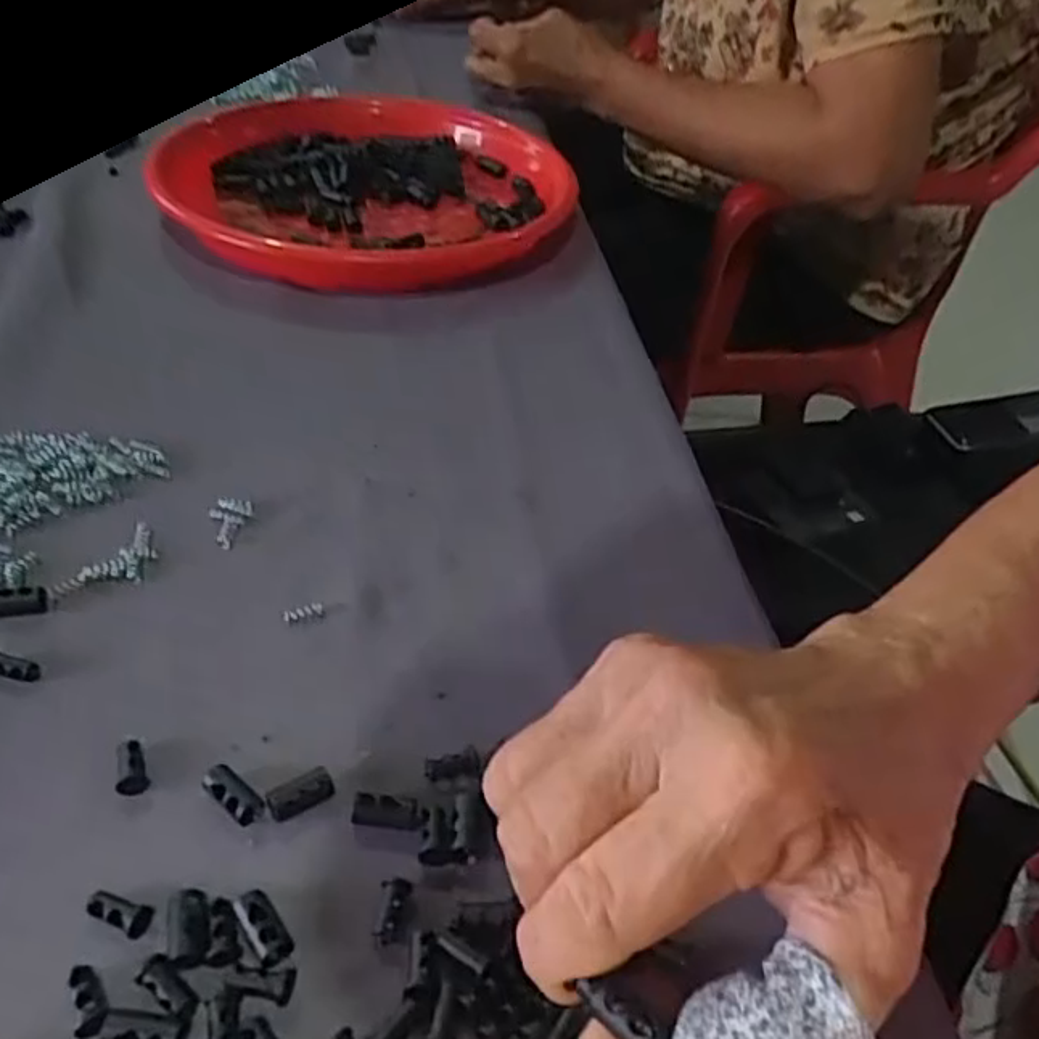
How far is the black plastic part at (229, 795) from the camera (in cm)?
27.5
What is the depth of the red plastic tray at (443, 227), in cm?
58.4
